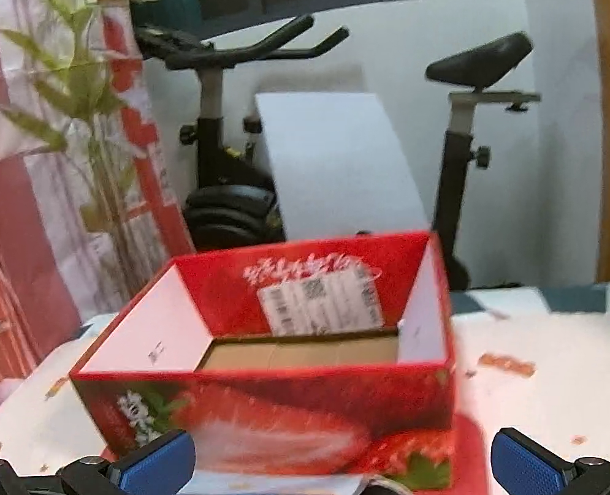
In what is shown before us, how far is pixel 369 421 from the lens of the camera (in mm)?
295

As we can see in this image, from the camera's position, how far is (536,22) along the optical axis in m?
0.977

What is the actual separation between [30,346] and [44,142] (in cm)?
34.1

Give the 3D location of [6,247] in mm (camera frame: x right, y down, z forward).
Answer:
(-462, -21, 603)

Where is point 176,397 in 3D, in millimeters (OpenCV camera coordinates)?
(-97, 108, 320)

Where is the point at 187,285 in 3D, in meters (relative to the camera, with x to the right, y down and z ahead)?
(-0.145, 0.044, 0.551)

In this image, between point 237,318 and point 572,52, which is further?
point 572,52

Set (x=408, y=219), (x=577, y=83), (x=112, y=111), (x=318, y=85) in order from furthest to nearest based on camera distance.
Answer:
(x=318, y=85) → (x=408, y=219) → (x=112, y=111) → (x=577, y=83)

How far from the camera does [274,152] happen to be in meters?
1.048

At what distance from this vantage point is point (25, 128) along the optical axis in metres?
0.643

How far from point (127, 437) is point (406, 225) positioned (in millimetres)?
841

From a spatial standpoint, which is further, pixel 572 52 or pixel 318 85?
pixel 318 85

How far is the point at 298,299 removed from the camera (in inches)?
20.70

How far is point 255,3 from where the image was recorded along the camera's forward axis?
1.339m

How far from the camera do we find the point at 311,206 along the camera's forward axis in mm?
1048

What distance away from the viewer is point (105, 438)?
36.5 cm

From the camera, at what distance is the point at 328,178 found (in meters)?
1.062

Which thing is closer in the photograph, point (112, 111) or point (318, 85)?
point (112, 111)

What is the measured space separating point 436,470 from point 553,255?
995 millimetres

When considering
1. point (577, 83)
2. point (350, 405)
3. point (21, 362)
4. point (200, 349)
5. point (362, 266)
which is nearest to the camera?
point (350, 405)

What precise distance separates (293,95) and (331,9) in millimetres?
333

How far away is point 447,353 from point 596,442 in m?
0.187

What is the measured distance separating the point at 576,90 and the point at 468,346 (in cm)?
63.6
